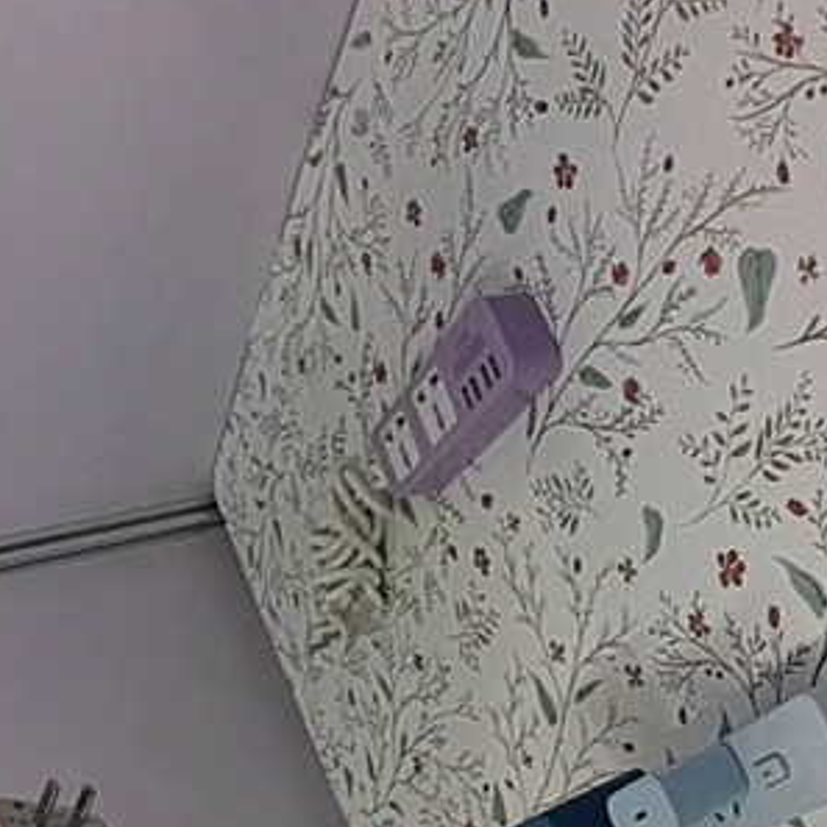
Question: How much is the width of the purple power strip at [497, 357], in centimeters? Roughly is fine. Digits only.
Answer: 6

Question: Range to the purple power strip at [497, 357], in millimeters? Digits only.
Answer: 458

